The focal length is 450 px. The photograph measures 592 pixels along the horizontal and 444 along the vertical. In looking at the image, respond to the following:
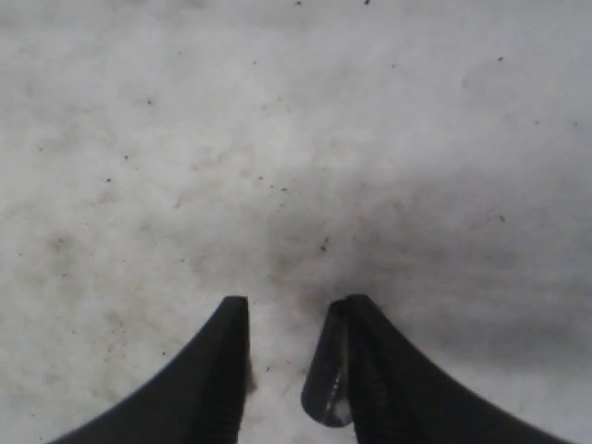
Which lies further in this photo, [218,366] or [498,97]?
[498,97]

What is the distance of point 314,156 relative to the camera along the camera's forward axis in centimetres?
13.4

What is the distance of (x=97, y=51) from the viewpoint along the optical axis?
135 millimetres

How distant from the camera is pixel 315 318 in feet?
0.484

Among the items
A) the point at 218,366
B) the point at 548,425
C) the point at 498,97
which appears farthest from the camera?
the point at 548,425

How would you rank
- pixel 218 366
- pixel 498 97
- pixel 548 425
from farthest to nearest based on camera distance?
pixel 548 425, pixel 498 97, pixel 218 366

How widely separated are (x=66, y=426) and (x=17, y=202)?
0.293 ft

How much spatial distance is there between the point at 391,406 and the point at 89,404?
14.0 centimetres

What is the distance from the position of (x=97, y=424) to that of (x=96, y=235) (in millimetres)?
98

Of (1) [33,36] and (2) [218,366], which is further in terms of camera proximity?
(1) [33,36]

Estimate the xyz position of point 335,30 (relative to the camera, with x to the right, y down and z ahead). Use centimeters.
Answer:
(1.0, -4.6, 12.4)

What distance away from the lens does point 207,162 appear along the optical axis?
0.139 metres

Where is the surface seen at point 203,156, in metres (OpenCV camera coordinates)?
(-0.029, -0.013, 0.139)

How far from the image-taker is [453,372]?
146 millimetres

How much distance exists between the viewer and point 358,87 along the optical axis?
0.127m

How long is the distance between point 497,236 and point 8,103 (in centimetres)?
15.4

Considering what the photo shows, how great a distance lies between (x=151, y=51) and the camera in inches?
5.22

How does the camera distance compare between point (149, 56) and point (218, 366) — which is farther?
point (149, 56)

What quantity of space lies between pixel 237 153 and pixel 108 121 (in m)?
0.041

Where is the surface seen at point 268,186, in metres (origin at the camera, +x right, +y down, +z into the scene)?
(-0.009, -0.004, 0.138)

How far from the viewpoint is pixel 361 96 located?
0.418ft

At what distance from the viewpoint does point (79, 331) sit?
6.38 inches

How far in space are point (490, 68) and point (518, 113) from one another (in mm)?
14
